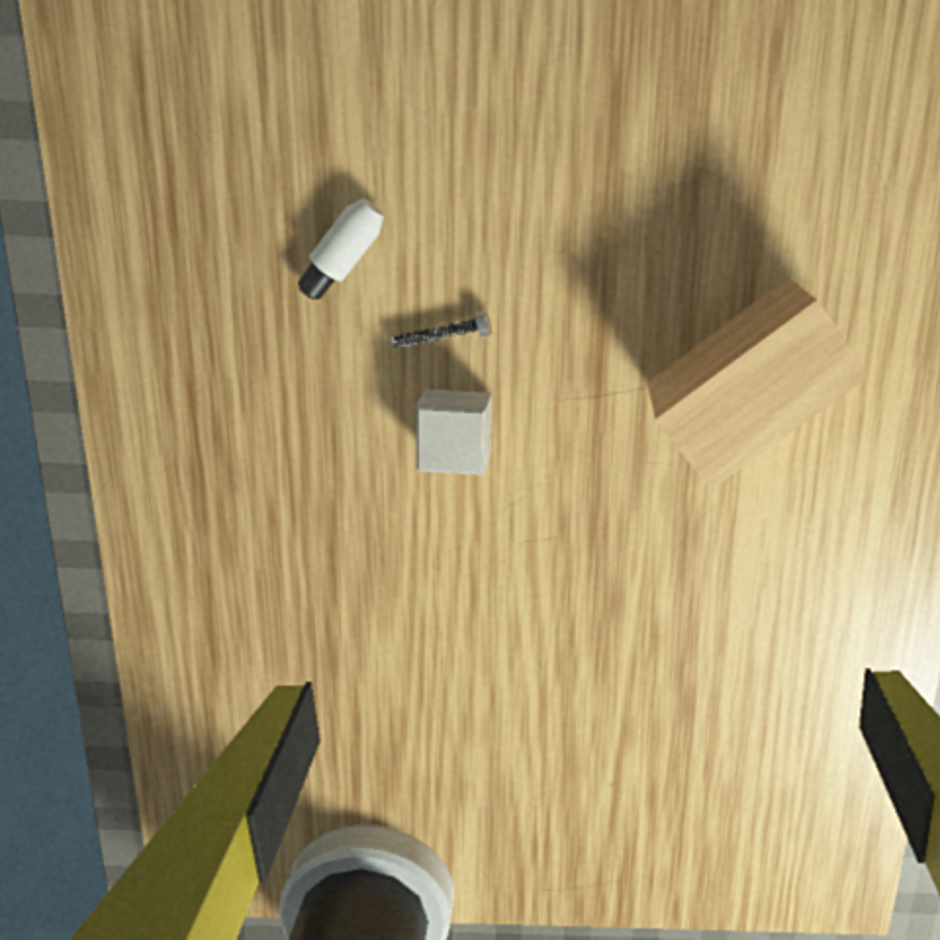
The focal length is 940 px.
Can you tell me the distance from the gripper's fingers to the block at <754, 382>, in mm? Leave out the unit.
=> 210
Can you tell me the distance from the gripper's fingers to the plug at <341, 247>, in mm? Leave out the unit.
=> 265
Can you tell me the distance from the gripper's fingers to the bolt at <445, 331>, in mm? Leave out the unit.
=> 256
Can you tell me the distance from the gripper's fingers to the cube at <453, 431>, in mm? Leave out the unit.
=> 235
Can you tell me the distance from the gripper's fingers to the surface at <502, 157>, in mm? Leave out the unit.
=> 273
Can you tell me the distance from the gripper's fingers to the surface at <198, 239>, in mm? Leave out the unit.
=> 309
